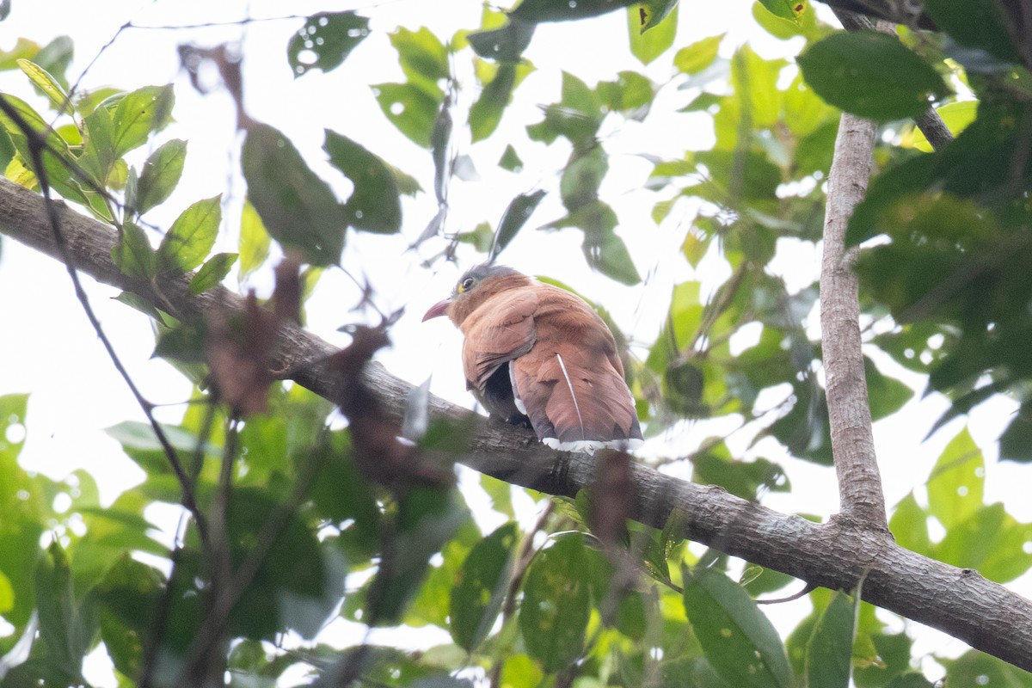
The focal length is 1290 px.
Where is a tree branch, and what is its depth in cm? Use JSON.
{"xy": [848, 335], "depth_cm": 102.0}
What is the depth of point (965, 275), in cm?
59.5
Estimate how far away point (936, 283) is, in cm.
60.0
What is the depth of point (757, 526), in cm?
92.6
